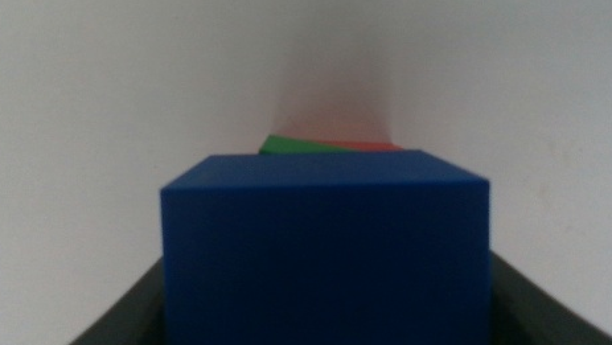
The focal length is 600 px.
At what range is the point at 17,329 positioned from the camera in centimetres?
25.2

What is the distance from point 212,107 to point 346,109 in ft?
0.177

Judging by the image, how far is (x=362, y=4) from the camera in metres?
0.233

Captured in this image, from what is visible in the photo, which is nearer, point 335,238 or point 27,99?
point 335,238

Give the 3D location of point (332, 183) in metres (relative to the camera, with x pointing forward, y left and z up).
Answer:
(0.098, -0.004, -0.002)

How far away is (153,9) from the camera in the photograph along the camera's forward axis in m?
0.235

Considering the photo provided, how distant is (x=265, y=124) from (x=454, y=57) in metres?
0.079

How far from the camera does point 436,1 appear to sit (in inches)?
9.14

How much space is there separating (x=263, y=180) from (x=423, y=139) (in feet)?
0.482

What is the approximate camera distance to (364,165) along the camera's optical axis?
0.127 meters

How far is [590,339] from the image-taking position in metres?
0.080

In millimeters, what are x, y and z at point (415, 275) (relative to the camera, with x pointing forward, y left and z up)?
(96, -18, -16)

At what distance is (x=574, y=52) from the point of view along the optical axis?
0.762 ft

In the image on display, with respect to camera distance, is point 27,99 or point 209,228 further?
point 27,99

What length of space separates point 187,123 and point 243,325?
15.5 cm

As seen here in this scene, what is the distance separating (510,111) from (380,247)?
6.30 inches

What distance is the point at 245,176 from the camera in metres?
0.110

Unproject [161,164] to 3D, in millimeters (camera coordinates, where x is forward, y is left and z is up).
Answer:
(241, 58, 3)

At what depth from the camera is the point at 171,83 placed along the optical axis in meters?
0.238

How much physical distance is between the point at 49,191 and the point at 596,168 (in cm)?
21.9
